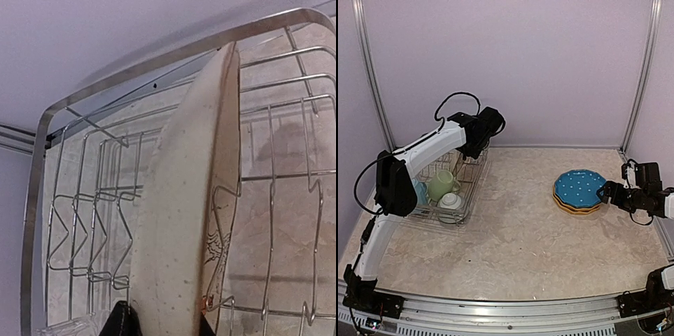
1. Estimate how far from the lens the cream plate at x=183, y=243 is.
0.071 meters
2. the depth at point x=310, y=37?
0.240 meters
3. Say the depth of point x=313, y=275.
0.201 meters
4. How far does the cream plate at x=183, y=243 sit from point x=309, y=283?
0.188 meters
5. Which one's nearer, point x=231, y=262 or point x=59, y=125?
point x=231, y=262
